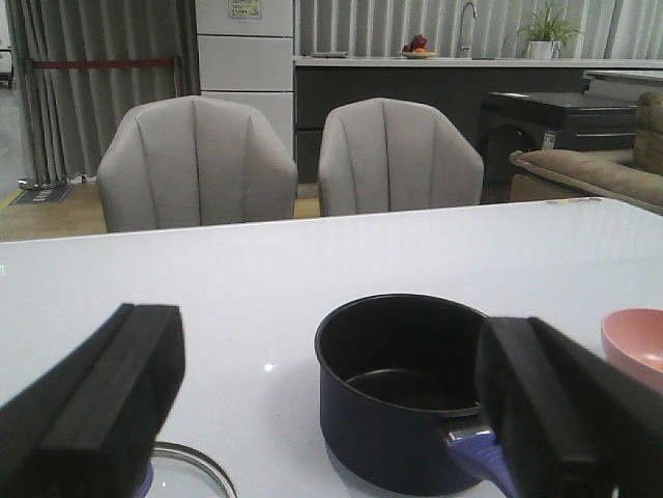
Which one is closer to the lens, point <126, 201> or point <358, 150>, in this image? Point <126, 201>.
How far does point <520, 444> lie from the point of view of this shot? 0.08 metres.
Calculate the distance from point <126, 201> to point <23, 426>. 1.23 metres.
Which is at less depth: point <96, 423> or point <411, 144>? Point <96, 423>.
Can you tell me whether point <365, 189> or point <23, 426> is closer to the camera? Point <23, 426>.
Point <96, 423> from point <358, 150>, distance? 1.35 metres.
